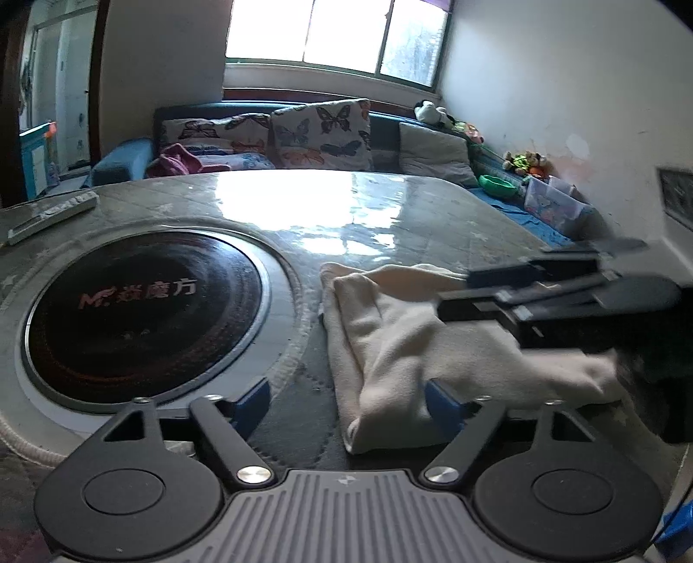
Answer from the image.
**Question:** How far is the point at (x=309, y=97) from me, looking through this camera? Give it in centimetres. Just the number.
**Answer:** 197.8

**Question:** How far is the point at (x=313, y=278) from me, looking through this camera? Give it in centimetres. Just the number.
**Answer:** 28.6

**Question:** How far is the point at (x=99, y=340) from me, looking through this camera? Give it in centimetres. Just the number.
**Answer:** 18.6

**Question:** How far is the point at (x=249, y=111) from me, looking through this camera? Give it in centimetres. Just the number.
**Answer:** 153.1

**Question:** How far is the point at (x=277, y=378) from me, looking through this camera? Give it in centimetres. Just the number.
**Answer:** 19.3

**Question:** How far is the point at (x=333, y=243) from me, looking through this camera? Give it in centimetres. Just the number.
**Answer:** 34.4

